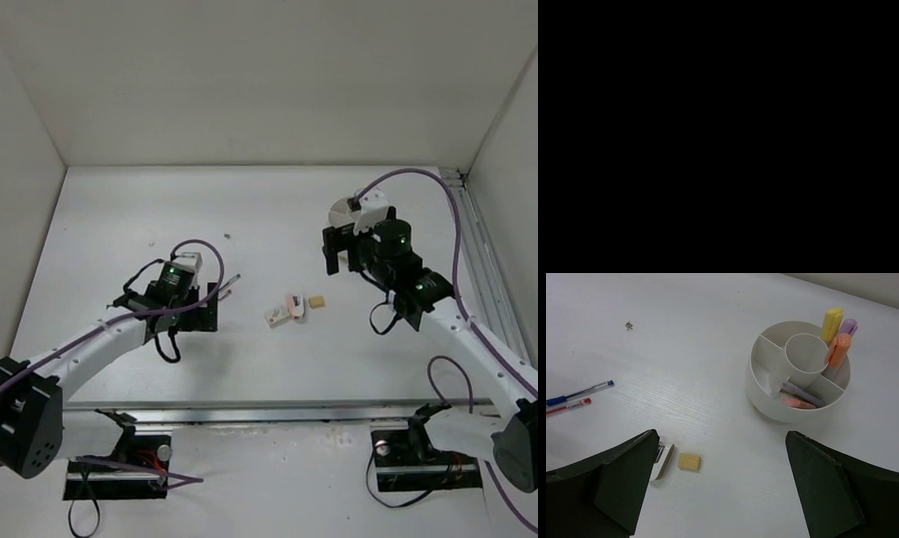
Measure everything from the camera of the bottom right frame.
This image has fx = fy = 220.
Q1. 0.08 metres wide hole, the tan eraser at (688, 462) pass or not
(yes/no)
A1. Yes.

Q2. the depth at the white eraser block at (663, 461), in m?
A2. About 0.327 metres.

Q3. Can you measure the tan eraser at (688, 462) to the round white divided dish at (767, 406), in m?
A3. About 0.149 metres.

